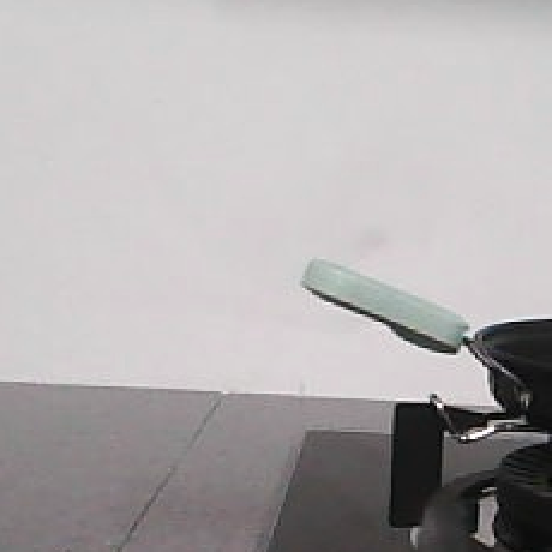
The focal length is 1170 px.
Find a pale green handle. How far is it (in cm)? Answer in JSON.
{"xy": [426, 322], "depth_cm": 42.7}
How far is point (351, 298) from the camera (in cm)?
41.8
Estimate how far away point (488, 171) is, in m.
0.73
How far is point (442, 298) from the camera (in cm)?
74.8
